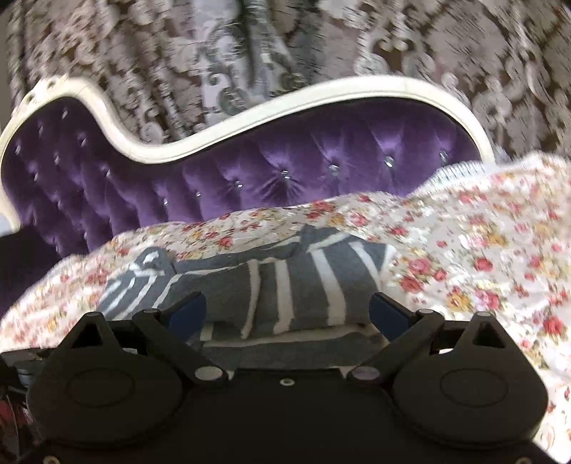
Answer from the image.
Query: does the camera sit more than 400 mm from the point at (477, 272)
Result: Nope
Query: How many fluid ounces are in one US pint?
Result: 16 US fluid ounces
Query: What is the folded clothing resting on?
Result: It is resting on a bed.
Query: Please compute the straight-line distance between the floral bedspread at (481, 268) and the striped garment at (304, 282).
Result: About 169 mm
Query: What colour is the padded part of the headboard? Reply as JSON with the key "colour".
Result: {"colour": "purple"}
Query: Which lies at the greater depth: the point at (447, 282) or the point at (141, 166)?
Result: The point at (141, 166)
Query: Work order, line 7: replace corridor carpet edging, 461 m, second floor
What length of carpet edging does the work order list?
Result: 461 m
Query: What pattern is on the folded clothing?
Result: Light and dark stripes
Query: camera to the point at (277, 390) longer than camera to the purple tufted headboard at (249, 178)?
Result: Nope
